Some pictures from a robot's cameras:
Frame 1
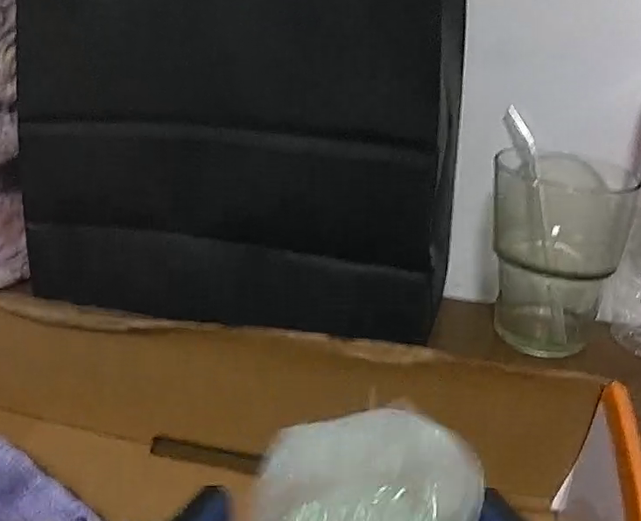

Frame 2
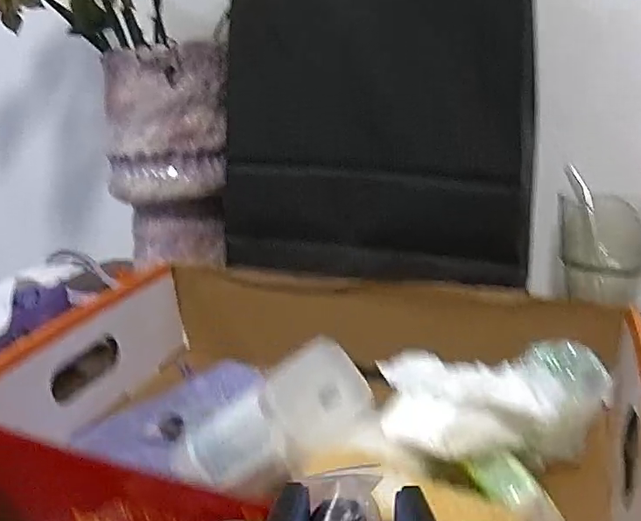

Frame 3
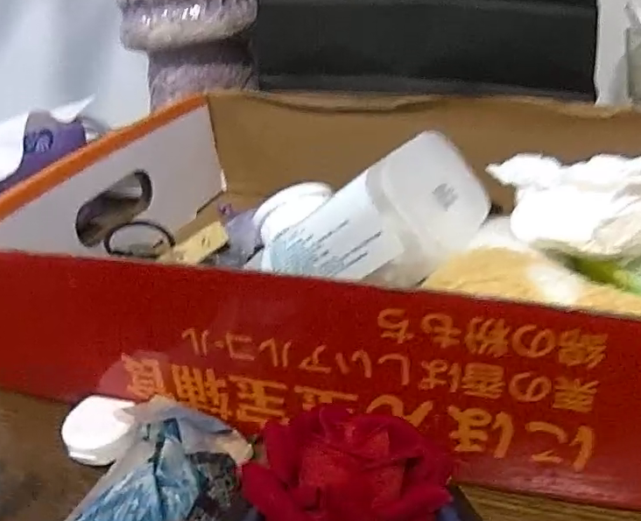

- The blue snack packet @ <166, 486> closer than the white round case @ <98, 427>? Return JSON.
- {"answer": true}
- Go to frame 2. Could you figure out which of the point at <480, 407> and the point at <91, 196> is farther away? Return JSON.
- {"answer": "point at <91, 196>"}
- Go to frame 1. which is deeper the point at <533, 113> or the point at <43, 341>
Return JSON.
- {"answer": "point at <533, 113>"}
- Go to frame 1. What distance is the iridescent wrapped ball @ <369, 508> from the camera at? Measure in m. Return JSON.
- {"answer_m": 0.120}
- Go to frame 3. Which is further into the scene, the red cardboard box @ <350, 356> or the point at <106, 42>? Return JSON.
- {"answer": "point at <106, 42>"}
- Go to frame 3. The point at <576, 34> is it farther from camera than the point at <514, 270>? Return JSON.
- {"answer": true}
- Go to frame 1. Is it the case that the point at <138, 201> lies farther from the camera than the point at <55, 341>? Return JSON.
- {"answer": true}
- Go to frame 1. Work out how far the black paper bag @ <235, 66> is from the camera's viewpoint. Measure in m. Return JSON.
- {"answer_m": 0.319}
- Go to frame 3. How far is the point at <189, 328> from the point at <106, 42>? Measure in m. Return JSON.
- {"answer_m": 0.609}
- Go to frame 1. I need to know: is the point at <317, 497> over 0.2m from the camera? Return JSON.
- {"answer": false}
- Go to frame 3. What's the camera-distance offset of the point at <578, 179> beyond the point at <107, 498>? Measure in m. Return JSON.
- {"answer_m": 0.052}
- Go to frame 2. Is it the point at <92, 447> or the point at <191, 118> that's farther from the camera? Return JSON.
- {"answer": "point at <191, 118>"}
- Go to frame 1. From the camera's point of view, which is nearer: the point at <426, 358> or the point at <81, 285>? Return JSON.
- {"answer": "point at <426, 358>"}
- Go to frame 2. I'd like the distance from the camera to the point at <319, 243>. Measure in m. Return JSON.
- {"answer_m": 0.547}
